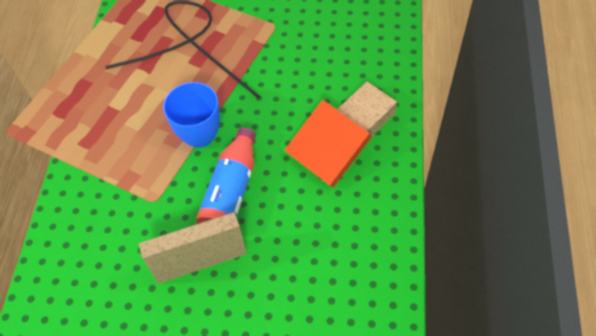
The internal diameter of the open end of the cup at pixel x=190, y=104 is 7.8 cm.
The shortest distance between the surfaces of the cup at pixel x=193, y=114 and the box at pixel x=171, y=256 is 16.0 cm.
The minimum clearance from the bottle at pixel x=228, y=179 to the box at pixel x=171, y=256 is 0.9 cm.
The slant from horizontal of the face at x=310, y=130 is 24 degrees.
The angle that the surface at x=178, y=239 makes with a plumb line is 89 degrees.
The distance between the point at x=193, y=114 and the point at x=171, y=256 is 27.3 cm.
